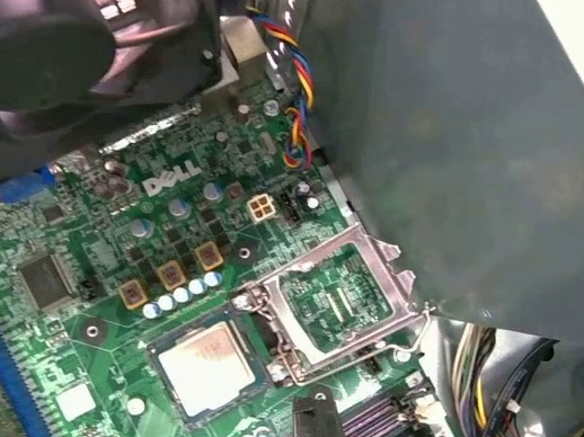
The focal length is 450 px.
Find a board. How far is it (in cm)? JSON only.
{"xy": [106, 229], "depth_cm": 20.1}
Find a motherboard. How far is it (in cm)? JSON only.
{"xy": [136, 302], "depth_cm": 19.3}
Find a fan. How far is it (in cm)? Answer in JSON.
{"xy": [34, 74], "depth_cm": 10.7}
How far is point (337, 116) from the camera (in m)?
0.18
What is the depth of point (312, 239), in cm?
21.2
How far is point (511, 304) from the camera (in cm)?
13.0
